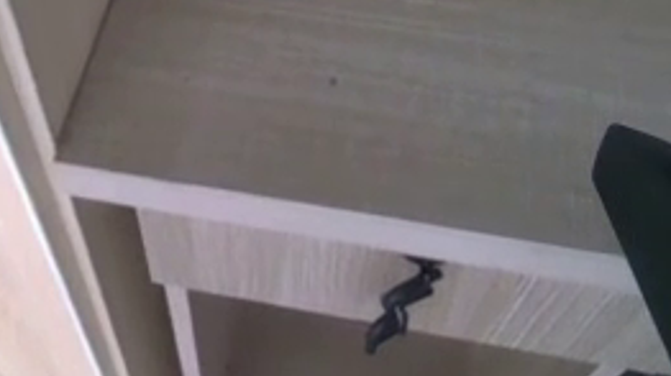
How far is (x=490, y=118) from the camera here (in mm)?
399

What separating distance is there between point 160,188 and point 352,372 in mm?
617

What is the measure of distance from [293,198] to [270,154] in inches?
0.97

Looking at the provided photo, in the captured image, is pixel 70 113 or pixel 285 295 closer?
pixel 70 113

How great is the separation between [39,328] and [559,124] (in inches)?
12.69

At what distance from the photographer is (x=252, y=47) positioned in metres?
0.41

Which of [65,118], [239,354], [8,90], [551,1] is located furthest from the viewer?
[239,354]

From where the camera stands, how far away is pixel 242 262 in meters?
0.45

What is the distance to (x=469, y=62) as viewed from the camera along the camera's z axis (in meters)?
0.42

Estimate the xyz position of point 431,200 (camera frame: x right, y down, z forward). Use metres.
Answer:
(0.039, 0.006, 0.372)

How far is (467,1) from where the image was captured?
17.24 inches

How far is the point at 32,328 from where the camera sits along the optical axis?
1.638 ft

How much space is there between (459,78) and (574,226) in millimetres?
88

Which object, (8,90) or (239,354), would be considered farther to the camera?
(239,354)

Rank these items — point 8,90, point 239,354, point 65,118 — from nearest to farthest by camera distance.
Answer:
point 8,90 < point 65,118 < point 239,354

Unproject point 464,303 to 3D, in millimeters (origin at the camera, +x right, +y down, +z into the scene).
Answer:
(65, 62, 456)

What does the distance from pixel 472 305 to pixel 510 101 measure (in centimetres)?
11.4

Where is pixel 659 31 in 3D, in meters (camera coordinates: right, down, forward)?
(0.155, -0.076, 0.440)

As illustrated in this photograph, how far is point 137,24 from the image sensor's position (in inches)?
16.02

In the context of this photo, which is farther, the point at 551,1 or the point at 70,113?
the point at 551,1

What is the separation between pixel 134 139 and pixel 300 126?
0.251 feet

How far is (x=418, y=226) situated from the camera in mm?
367

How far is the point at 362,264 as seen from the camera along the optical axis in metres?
0.43
